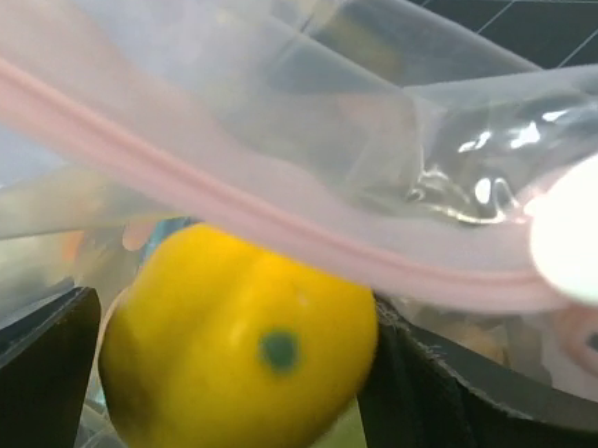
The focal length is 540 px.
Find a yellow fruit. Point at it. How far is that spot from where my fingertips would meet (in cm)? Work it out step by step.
Where the fingertips would meet: pixel (219, 308), depth ≈ 14.9 cm
Yellow fruit: pixel (237, 350), depth ≈ 10.6 cm
Ahead = object depth − fingertip depth = 10.6 − 14.9 = -4.3 cm
Right of the fingertips ≈ 0.4 cm
Down from the fingertips ≈ 0.3 cm
Distance = √(ahead² + right² + down²) = √((-4.3)² + 0.4² + 0.3²) = 4.3 cm
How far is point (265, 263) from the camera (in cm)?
11.7
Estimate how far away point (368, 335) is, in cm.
12.0
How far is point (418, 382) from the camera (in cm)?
9.7
